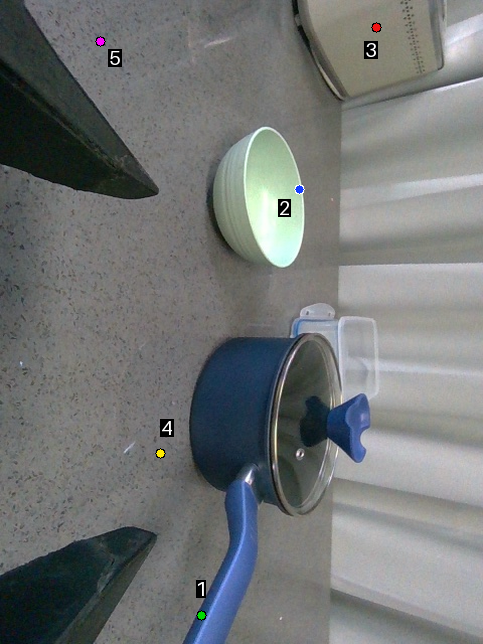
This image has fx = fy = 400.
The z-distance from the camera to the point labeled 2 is 441 mm.
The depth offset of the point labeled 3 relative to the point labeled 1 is 330 mm.
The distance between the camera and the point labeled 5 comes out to 278 mm.
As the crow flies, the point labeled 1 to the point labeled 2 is 391 mm.
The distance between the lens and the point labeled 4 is 330 mm.
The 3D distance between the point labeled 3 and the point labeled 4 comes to 633 mm.
